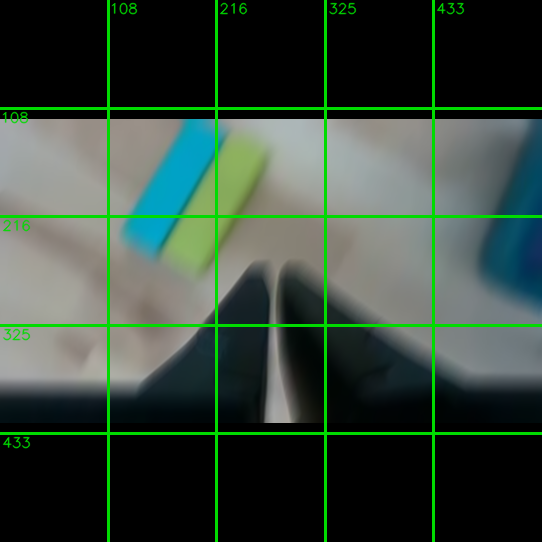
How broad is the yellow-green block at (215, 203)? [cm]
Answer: 2.6 cm
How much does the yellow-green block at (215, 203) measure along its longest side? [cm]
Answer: 7.7 cm
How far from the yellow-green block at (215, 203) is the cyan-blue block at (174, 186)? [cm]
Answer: 2.6 cm
